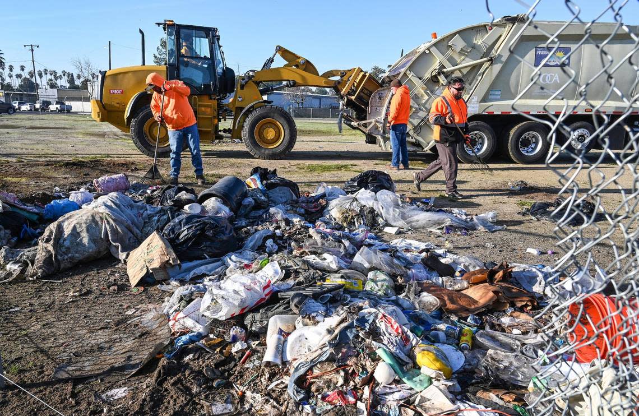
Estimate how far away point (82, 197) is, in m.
5.57
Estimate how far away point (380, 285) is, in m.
3.50
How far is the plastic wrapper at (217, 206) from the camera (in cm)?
515.6
